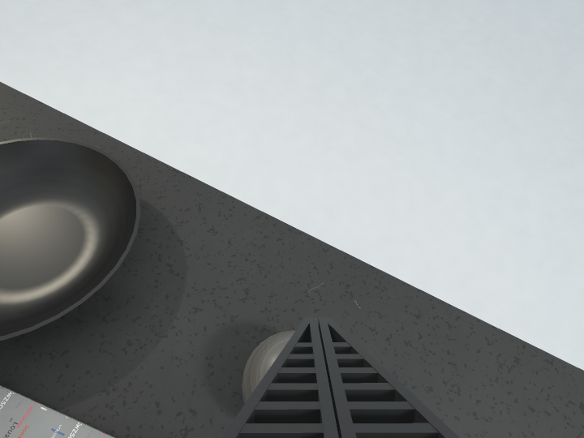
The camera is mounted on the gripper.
Operator: Out of point (40, 399) and the bowl at (59, 228), which is closer in? Tell me briefly.
Robot: I'd say point (40, 399).
Operator: Depth reading at point (474, 169)? Tell me briefly.
Robot: Approximately 1517 millimeters.
Operator: Let me know how far beyond point (179, 206) point (487, 246) sits along the viewing direction. Tell me briefly.
Robot: 949 millimeters.
Operator: How far away does point (79, 320) sit from the point where this was shot? Tell me briefly.
Robot: About 287 millimeters.
Operator: What's the spatial distance between the bowl at (59, 228) and point (79, 320)? Tell me briefly.
Robot: ~89 millimeters
Operator: Range to point (509, 225)? Tell me briefly.
Robot: The depth is 1372 millimeters.
